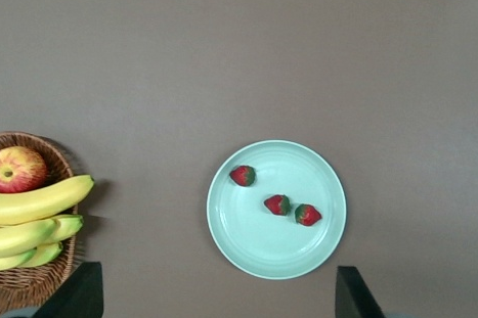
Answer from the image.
Moving forward 200 millimetres along where it's aimed, does the hand stay short of the plate located at column 272, row 246? Answer yes or no. yes
how far is the hand from the strawberry located at column 306, row 213 at the finger tips ~411 millimetres
How far left or right should I steer the arm to line up with the plate located at column 272, row 246? 51 millimetres to the right
